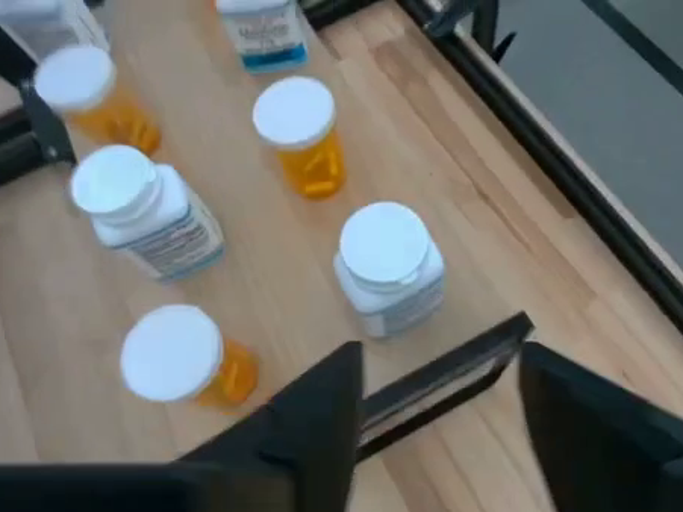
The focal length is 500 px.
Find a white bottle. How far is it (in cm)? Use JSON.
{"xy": [389, 264], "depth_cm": 21.6}
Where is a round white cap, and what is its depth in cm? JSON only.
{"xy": [76, 70], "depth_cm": 28.8}
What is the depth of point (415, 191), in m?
0.32
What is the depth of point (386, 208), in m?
0.23
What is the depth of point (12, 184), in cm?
52.3
